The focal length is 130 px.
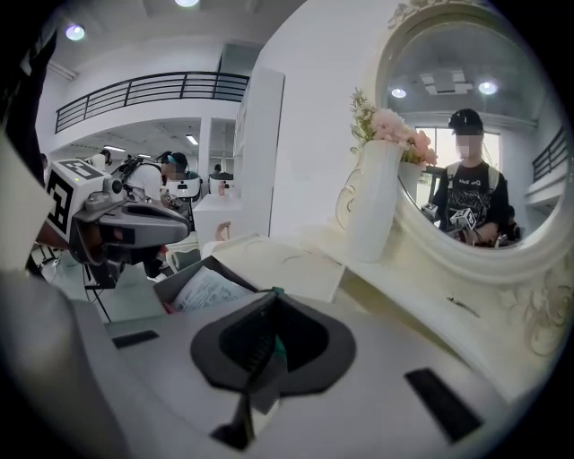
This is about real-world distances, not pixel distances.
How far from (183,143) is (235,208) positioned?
347.8 centimetres

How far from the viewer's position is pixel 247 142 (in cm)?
83.0

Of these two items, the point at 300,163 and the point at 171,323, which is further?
the point at 300,163

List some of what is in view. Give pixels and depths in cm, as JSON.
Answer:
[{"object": "printed white sheet", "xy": [211, 290], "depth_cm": 19.8}]

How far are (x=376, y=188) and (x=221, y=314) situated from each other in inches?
11.14

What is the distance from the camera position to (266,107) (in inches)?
30.45

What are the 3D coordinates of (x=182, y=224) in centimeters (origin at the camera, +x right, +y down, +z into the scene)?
(-11.6, -0.6, 13.8)

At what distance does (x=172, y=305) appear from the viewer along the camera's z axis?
18.1cm

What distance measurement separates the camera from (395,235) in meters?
0.249

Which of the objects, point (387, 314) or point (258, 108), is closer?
point (387, 314)

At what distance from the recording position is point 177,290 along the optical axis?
196 mm

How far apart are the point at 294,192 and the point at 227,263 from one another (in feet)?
1.882

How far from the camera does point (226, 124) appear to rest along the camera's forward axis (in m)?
2.284

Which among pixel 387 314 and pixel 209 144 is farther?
pixel 209 144

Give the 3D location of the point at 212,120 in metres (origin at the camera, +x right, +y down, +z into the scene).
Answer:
(-1.377, -2.166, 2.067)

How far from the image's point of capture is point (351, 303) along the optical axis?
9.88 inches

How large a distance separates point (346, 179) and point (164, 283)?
0.507m

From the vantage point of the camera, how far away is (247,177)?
0.922 metres
